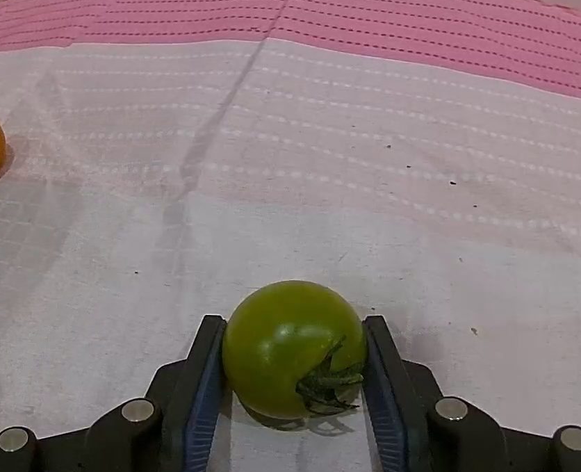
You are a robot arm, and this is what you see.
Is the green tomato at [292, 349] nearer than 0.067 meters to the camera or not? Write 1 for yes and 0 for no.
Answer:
0
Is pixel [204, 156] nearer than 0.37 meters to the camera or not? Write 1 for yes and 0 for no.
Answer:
1
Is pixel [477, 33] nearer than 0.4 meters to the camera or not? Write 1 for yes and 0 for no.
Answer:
1
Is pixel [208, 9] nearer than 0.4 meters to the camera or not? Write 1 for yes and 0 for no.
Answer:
1
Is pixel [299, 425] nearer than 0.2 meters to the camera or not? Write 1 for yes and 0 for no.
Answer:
1
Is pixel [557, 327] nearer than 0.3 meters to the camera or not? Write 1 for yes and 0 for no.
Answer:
1
